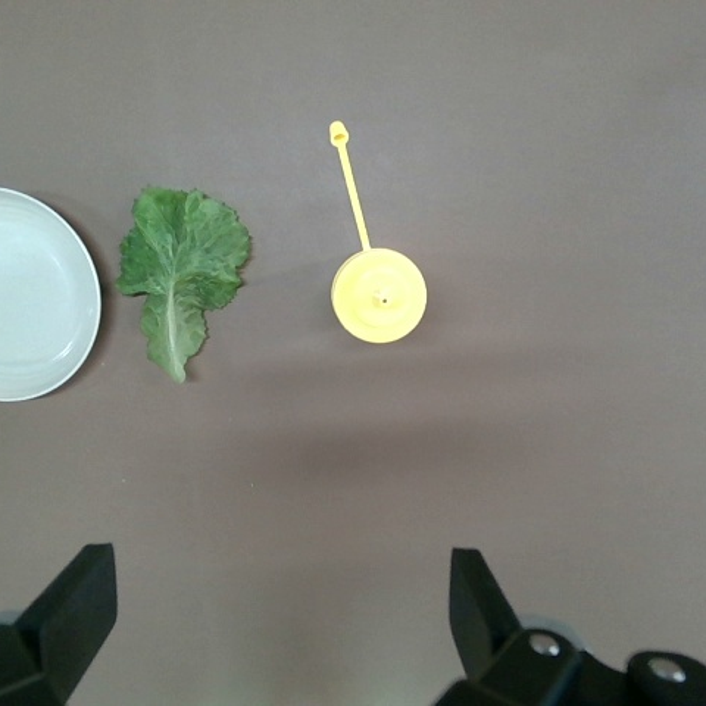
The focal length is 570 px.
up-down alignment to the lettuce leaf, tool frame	Up: 11.1 centimeters.
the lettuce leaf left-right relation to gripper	Left.
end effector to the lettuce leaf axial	37.2 centimeters.
